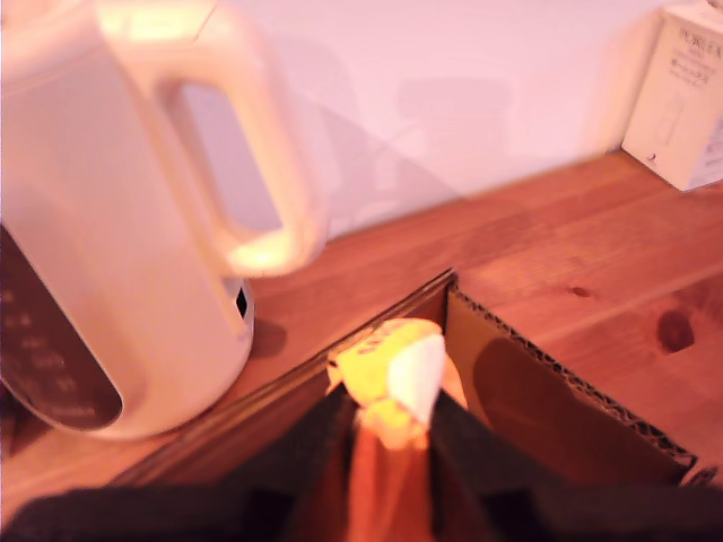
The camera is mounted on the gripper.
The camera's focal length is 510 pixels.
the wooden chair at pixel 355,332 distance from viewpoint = wooden chair not visible
pixel of the white carton = 684,90
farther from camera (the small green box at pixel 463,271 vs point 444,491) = not found
measured depth of the loop handle at pixel 267,145 = 0.22 metres
